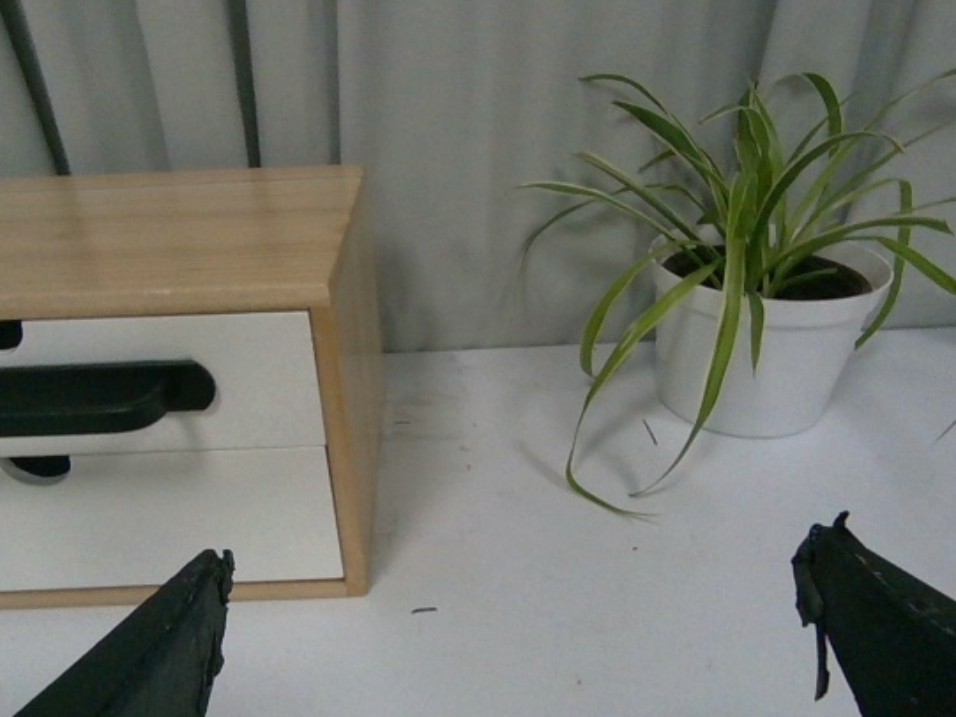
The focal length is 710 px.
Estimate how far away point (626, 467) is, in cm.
55.5
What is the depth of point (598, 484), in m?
0.538
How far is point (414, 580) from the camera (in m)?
0.457
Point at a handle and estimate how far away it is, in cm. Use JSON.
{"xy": [30, 401], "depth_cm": 34.5}
